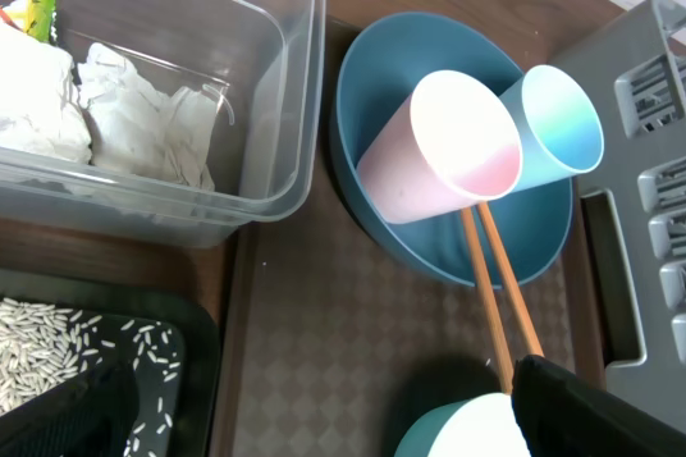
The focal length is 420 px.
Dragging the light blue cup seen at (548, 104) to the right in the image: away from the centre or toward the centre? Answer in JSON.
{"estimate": "away from the centre"}

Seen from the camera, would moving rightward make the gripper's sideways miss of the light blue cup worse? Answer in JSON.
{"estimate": "no"}

